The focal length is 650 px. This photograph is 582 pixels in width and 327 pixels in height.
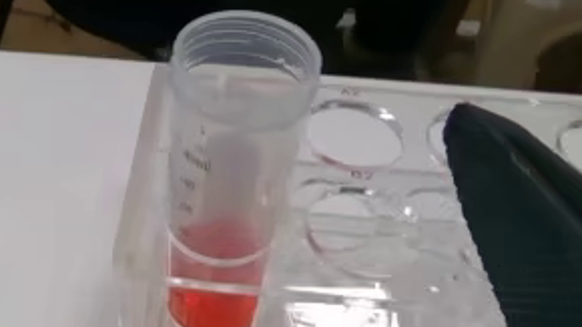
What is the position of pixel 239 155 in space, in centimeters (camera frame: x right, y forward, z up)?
(-1.2, 14.5, 0.2)

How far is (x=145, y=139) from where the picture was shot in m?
0.191

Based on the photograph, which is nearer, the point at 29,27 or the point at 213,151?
the point at 213,151

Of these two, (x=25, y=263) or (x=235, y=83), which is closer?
(x=235, y=83)

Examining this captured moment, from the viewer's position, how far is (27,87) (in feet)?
0.985

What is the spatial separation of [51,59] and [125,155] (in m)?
0.081

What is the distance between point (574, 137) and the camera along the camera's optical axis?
0.222m

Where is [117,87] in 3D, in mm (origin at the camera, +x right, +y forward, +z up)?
(-85, 310, 37)

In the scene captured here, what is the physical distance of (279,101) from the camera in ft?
0.459

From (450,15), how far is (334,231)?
1.129m

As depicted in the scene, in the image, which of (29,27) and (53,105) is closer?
(53,105)

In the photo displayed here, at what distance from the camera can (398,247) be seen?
0.747 feet

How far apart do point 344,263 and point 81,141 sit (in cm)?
13.1

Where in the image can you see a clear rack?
(452, 325)

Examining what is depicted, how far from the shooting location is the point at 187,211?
6.35 inches

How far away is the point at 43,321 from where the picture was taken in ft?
0.708

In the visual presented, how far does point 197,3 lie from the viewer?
2.590 feet

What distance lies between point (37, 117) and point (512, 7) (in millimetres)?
883
